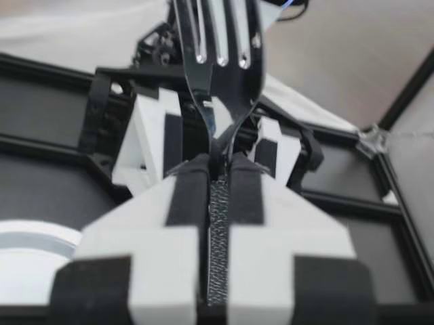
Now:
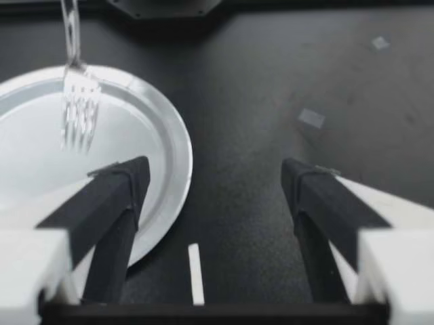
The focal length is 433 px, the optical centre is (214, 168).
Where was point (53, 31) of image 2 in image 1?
[33, 177]
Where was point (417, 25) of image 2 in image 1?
[360, 238]
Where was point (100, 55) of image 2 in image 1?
[73, 212]
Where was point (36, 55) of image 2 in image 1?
[10, 199]
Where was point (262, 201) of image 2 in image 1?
out of view
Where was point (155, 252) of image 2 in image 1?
out of view
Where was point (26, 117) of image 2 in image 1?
out of view
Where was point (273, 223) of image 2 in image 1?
out of view
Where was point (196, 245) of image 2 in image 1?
out of view
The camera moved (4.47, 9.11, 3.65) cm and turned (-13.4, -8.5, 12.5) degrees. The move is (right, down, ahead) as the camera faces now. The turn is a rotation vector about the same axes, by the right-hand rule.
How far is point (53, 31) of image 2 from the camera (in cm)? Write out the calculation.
Match in image 1: (33, 177)
Lens distortion: small
Without the rotation = (33, 177) rotated by (13.4, 8.5, -12.5) degrees = (98, 108)
Shift in y = 108 - 31 = 77 px
Pixels from centre = 108 - 168 = -60 px
Depth = (focal length * move down - pixels from centre * move ahead) / shift = (433 * 9.11 - (-60) * 3.65) / 77 = (3944.63 - (-219)) / 77 = 4163.63 / 77 = 54.1 cm
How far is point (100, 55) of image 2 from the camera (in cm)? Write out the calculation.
Match in image 1: (73, 212)
Lens distortion: small
Without the rotation = (73, 212) rotated by (13.4, 8.5, -12.5) degrees = (143, 133)
Shift in y = 133 - 55 = 78 px
Pixels from centre = 133 - 168 = -35 px
Depth = (focal length * move down - pixels from centre * move ahead) / shift = (433 * 9.11 - (-35) * 3.65) / 78 = (3944.63 - (-127.75)) / 78 = 4072.38 / 78 = 52.2 cm
